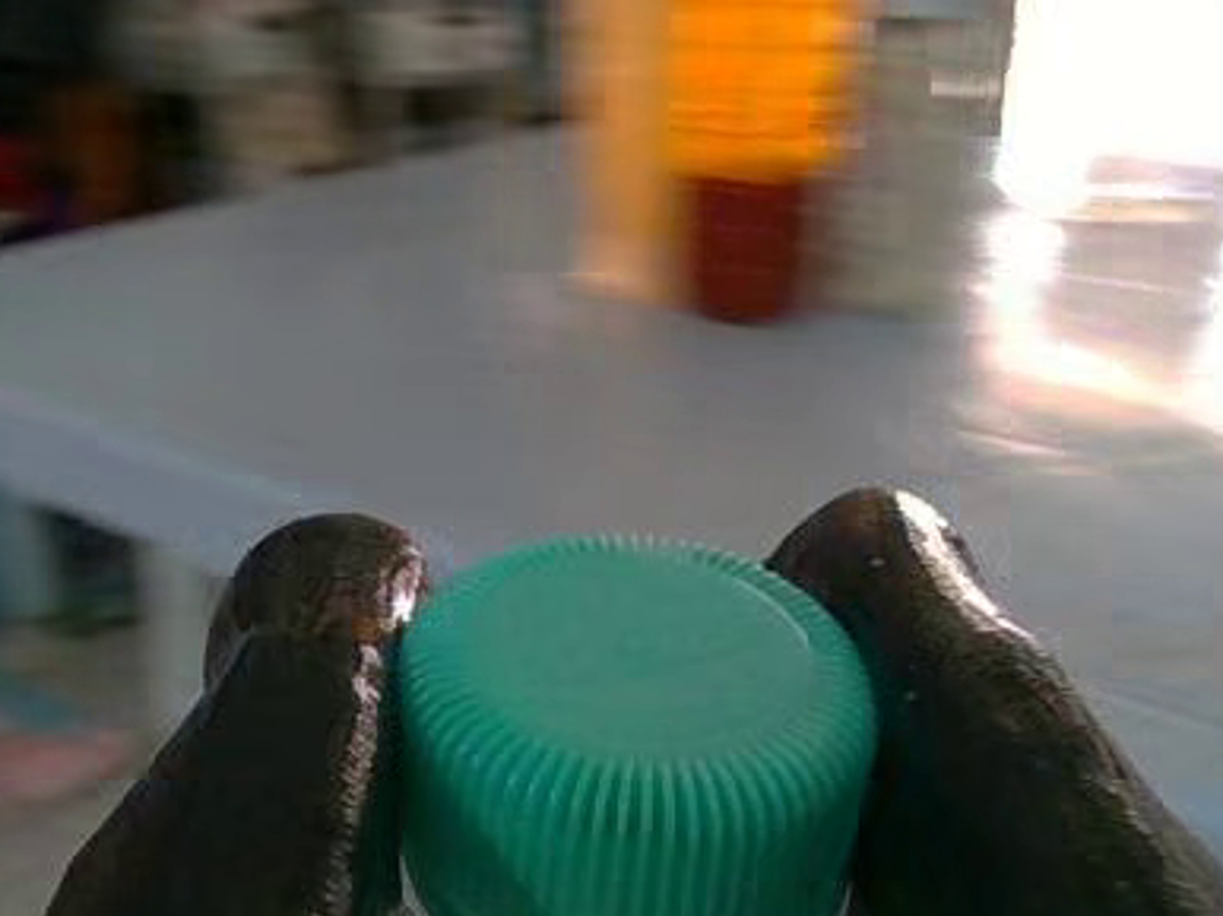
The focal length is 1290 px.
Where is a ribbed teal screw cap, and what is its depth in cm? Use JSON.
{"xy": [635, 717], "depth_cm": 7.3}
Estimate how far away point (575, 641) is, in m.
0.081
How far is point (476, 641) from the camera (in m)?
0.081
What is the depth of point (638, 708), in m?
0.074
